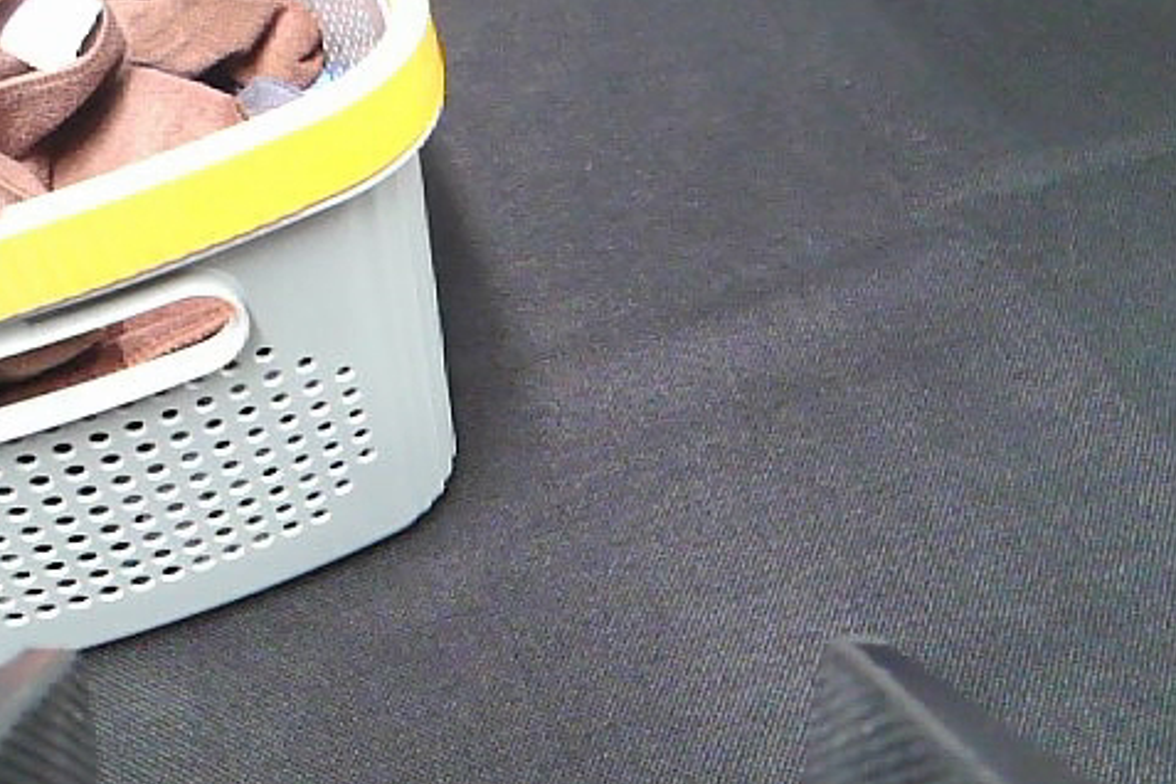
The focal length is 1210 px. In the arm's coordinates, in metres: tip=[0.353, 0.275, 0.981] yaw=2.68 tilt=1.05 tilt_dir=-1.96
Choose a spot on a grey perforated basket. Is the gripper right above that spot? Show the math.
Grey perforated basket: at (159, 516)
Spot straight below the gripper: below the picture
Gap right in the picture: about -0.111 m
Gap up in the picture: about 0.164 m
Picture right, in the arm's axes = (cos(yaw), sin(yaw)) = (cos(2.68), sin(2.68)) = (-0.895, 0.445)
Picture up, in the arm's axes = (-sin(yaw), cos(yaw)) = (-0.445, -0.895)
Move = gap right * picture right + gap up * picture up = -0.111 * (-0.895, 0.445) + 0.164 * (-0.445, -0.895) = (0.026, -0.196) m
Goal = tip + move = (0.353, 0.275) + (0.026, -0.196) = (0.379, 0.079) m
Length of the move = sqrt(0.026^2 + (-0.196)^2) = 0.198 m
Lined up (within 0.02 m)? 0.198 >= 0.02, so no
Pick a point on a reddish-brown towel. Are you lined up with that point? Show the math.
Reddish-brown towel: at (60, 60)
Spot straight below the gripper: below the picture
Gap right in the picture: about -0.156 m
Gap up in the picture: about 0.331 m
Picture right, in the arm's axes = (cos(yaw), sin(yaw)) = (cos(2.68), sin(2.68)) = (-0.895, 0.445)
Picture up, in the arm's axes = (-sin(yaw), cos(yaw)) = (-0.445, -0.895)
Move = gap right * picture right + gap up * picture up = -0.156 * (-0.895, 0.445) + 0.331 * (-0.445, -0.895) = (-0.008, -0.366) m
Goal = tip + move = (0.353, 0.275) + (-0.008, -0.366) = (0.345, -0.091) m
Length of the move = sqrt((-0.008)^2 + (-0.366)^2) = 0.366 m
Lined up (within 0.02 m)? 0.366 >= 0.02, so no
